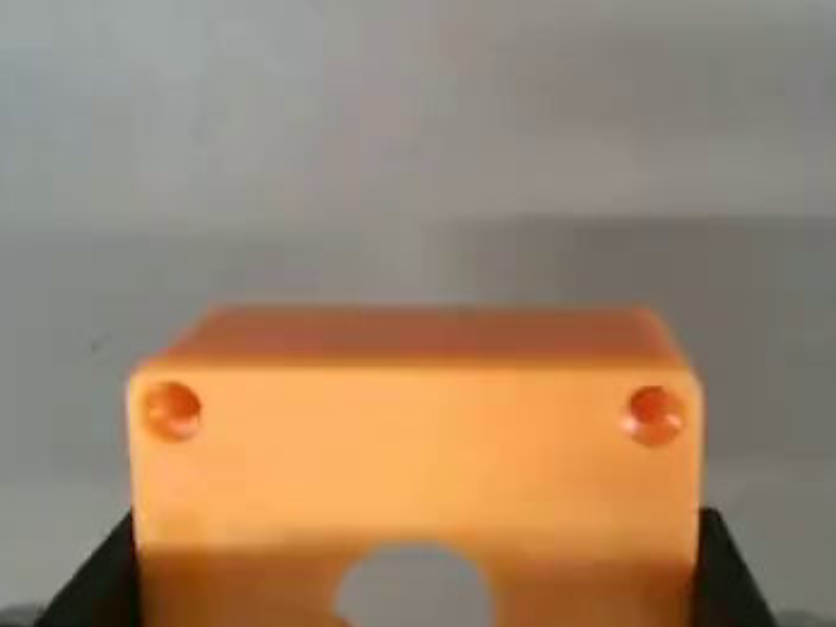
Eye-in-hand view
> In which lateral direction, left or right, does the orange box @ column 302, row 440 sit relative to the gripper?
left
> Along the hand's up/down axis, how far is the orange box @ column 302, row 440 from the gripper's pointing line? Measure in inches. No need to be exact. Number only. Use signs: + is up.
+1
